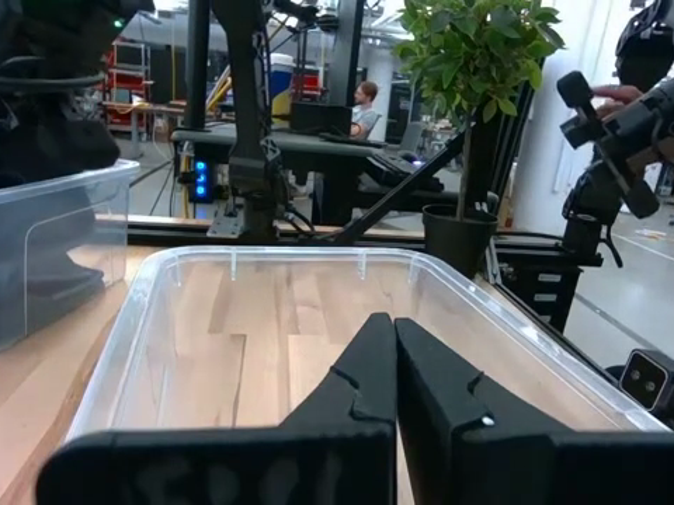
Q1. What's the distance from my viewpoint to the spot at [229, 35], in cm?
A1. 61.8

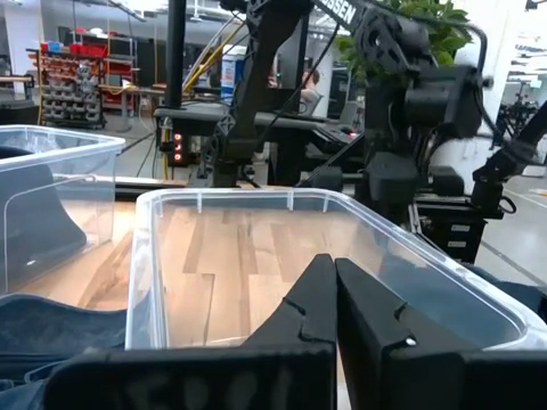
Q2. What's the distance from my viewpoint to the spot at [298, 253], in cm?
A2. 32.5

